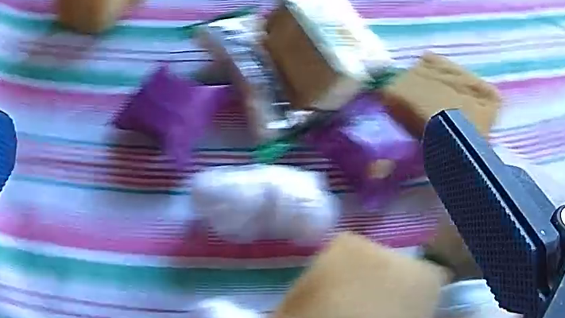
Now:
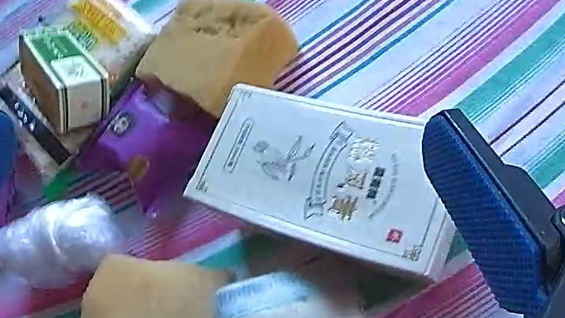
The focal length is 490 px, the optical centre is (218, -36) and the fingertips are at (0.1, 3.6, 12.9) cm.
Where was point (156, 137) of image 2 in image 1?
[404, 149]
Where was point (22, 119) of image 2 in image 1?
[247, 71]
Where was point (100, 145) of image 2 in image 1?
[340, 133]
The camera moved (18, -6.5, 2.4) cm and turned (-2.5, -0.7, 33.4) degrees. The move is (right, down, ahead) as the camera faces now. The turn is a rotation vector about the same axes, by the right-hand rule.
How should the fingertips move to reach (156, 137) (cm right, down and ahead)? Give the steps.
Same point in image 1: (404, 149)
Lens distortion: too large to triangulate
Depth by eye ≈ 23.7 cm
Right of the camera ≈ -3.1 cm
Down from the camera ≈ 8.8 cm
From the fingertips = (right, down, depth) − fingertips = (-3.1, 8.8, 23.7) − (0.1, 3.6, 12.9) = (-3.2, 5.2, 10.8) cm
Between the fingers? no
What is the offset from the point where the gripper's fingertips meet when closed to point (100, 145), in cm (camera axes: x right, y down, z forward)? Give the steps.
Same point in image 1: (340, 133)
Lens distortion: too large to triangulate
Depth by eye ≈ 25.0 cm
Right of the camera ≈ -6.5 cm
Down from the camera ≈ 9.9 cm
From the fingertips = (right, down, depth) − fingertips = (-6.5, 9.9, 25.0) − (0.1, 3.6, 12.9) = (-6.6, 6.3, 12.1) cm
Between the fingers? no
